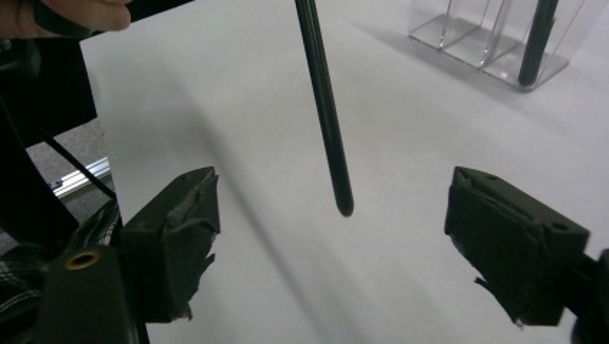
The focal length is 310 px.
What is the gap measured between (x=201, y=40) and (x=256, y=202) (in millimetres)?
237

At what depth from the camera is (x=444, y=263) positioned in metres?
0.172

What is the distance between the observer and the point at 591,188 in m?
0.187

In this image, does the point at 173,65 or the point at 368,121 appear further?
the point at 173,65

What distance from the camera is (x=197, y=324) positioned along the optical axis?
170 mm

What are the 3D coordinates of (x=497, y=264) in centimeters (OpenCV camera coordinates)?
(4.6, 2.2, 7.4)

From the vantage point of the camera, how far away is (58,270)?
0.206ft

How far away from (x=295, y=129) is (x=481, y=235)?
0.610 ft

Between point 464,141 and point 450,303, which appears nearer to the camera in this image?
point 450,303

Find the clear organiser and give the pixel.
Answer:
[466, 35]

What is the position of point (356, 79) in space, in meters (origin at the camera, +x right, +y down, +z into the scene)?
(0.047, -0.082, 0.278)

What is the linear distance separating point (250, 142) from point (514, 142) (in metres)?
0.191

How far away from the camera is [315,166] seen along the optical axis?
8.86 inches

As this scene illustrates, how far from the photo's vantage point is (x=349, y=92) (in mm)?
269

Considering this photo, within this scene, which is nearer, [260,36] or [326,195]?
[326,195]

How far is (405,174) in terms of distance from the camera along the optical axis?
21.1 cm

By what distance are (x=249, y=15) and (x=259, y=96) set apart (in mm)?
158

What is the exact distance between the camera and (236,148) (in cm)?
24.7
